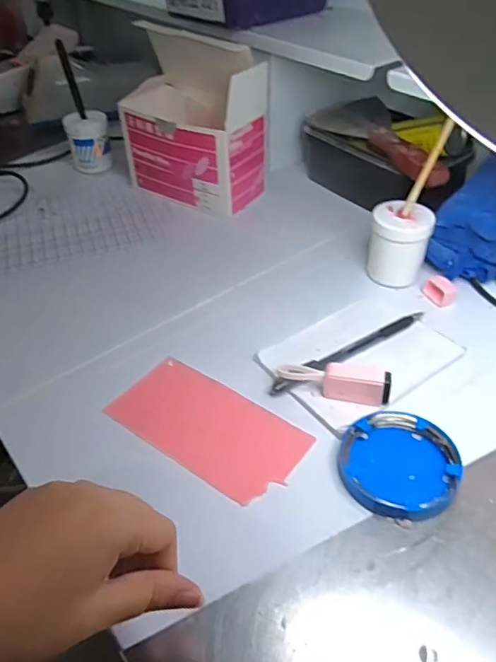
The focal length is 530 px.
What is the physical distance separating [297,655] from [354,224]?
44.4 cm

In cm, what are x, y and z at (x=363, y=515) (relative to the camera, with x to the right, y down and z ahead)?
(7.4, 11.8, 34.1)

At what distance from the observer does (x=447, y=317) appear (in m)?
0.48

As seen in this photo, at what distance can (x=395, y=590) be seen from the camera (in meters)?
0.30

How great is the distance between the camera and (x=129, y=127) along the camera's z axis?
0.63 meters

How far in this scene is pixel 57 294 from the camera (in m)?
0.53

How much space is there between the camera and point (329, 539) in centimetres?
32.9

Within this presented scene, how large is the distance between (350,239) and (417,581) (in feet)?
1.22

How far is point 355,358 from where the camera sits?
1.435 feet

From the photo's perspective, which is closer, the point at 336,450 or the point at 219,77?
the point at 336,450

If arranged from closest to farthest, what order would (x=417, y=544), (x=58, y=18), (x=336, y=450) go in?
(x=417, y=544), (x=336, y=450), (x=58, y=18)

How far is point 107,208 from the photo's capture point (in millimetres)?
656

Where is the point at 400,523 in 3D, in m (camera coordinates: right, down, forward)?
(0.096, 0.121, 0.334)

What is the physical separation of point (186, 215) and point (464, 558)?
46.6 cm

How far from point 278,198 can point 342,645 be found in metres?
0.49

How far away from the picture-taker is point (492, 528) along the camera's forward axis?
329 mm

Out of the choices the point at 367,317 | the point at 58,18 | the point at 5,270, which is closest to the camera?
the point at 367,317

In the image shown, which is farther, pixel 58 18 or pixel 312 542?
pixel 58 18

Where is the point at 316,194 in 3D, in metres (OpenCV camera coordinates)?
(0.084, -0.168, 0.651)

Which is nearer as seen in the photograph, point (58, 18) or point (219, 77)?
point (219, 77)

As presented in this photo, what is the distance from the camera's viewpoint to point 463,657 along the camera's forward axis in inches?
10.89

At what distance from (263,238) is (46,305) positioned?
241 millimetres

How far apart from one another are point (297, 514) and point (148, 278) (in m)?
0.30
